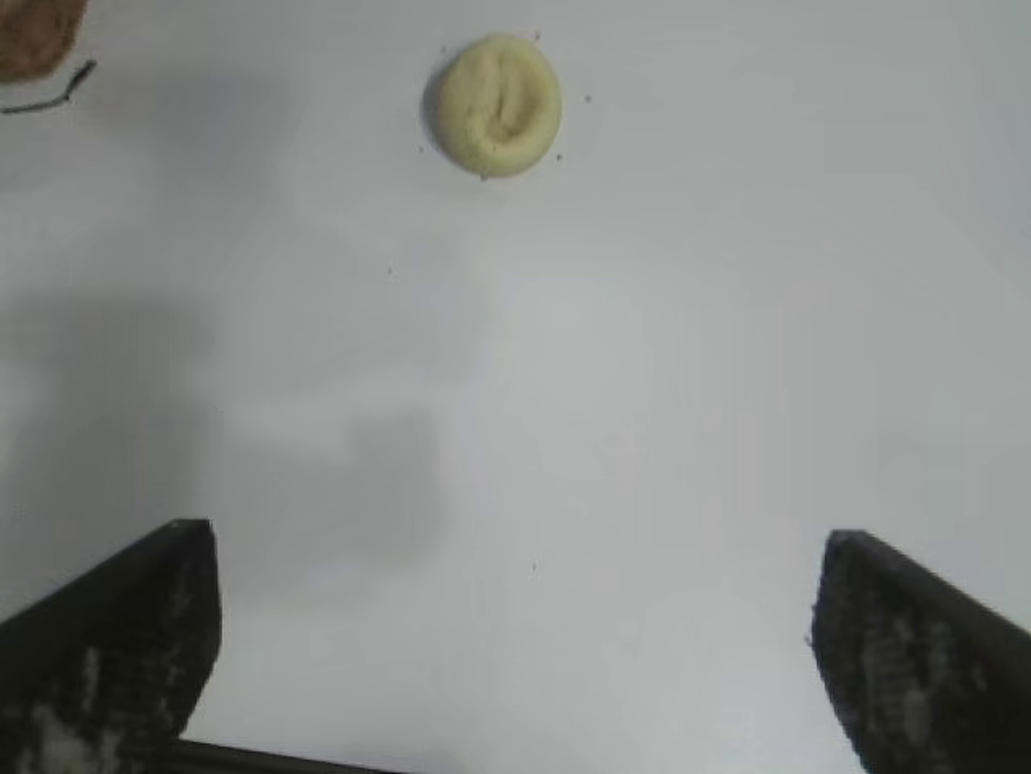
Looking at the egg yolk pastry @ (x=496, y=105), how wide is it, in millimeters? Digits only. 57
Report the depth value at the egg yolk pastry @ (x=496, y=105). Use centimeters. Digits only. 37.9
